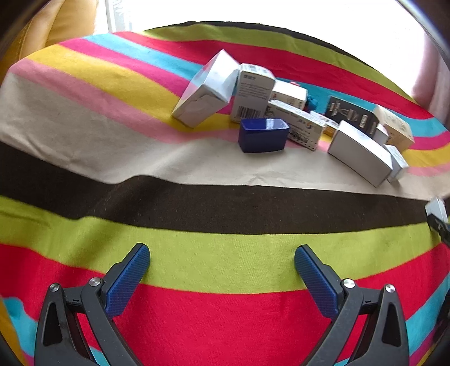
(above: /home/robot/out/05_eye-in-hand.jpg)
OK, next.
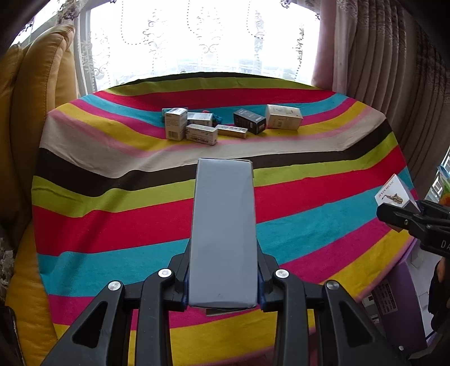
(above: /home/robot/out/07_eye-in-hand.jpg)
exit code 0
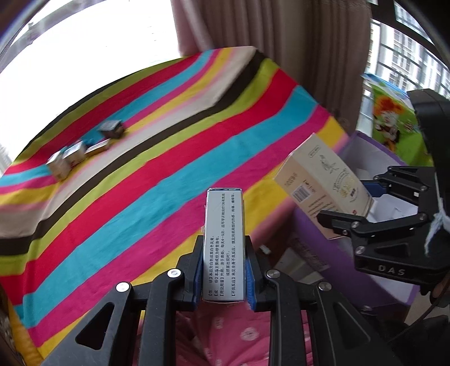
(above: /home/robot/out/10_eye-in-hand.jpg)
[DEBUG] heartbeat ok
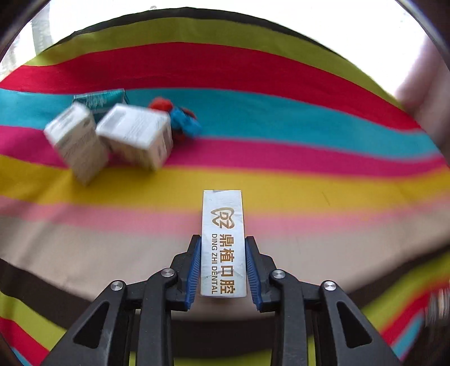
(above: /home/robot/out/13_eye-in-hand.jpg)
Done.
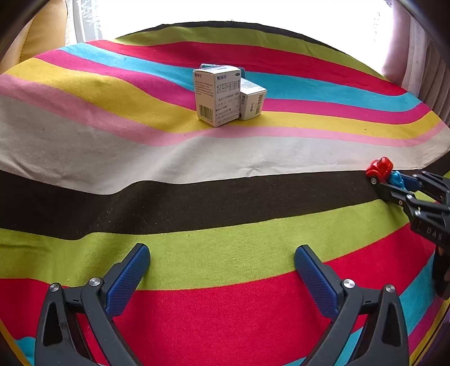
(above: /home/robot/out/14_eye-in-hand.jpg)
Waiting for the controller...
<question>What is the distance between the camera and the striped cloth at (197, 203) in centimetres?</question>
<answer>13.1 cm</answer>
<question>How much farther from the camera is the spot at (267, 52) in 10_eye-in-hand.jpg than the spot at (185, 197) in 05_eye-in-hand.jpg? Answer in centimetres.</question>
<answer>35.7 cm</answer>
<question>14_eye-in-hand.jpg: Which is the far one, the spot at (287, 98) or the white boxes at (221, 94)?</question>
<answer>the spot at (287, 98)</answer>
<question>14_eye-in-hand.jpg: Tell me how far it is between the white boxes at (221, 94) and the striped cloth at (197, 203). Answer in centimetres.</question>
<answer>12.3 cm</answer>
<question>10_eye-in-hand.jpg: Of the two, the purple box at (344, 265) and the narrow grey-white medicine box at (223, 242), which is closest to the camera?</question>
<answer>the narrow grey-white medicine box</answer>
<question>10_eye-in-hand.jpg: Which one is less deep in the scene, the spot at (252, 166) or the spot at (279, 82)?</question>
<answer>the spot at (252, 166)</answer>
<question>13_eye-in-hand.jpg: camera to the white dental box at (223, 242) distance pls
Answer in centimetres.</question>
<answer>11.3 cm</answer>
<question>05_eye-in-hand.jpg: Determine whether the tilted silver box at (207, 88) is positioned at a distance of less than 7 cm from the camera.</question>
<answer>nope</answer>
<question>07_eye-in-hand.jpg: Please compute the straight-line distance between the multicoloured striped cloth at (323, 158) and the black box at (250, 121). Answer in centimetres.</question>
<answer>19.7 cm</answer>
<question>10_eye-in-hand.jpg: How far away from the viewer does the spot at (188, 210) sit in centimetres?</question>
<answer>21.9 cm</answer>
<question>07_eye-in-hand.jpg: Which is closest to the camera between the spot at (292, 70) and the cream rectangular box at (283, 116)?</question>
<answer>the cream rectangular box at (283, 116)</answer>
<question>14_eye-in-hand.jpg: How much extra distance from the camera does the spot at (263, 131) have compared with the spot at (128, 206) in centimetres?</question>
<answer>7.2 cm</answer>
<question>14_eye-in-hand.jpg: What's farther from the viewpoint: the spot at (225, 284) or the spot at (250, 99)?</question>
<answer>the spot at (250, 99)</answer>
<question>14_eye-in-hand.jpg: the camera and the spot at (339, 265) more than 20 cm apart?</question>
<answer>nope</answer>
